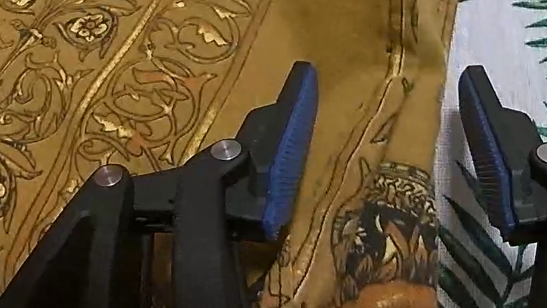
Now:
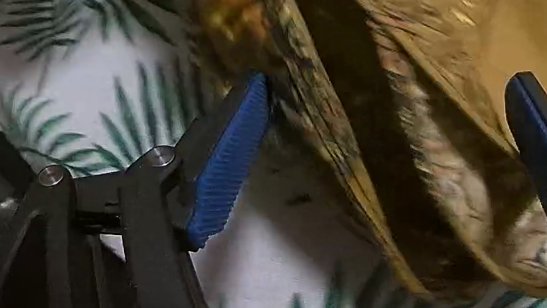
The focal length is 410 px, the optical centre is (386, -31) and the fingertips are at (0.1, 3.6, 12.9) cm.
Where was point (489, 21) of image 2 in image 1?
[247, 39]
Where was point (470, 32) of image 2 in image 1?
[216, 58]
